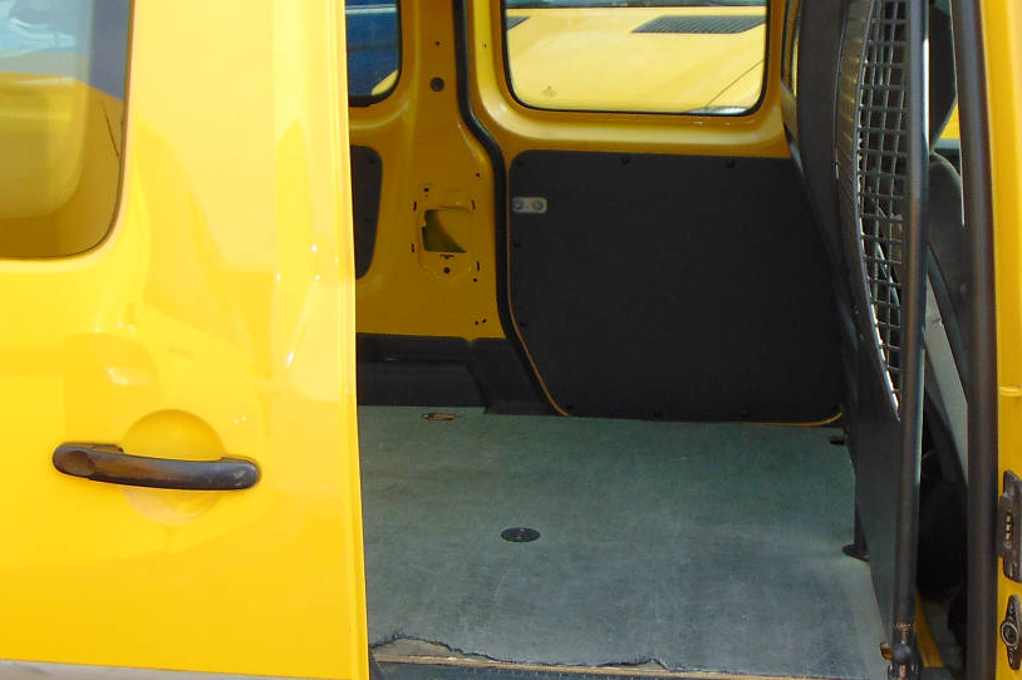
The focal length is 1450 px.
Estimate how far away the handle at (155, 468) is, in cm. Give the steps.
Edges: (51, 458), (258, 480)
True span: about 20.6 cm
Span in the image = sqrt((258 - 51)^2 + (480 - 458)^2) = 208 px
Depth = focal length * true span / span in the image = 1450 * 20.6 / 208 = 143.6 cm
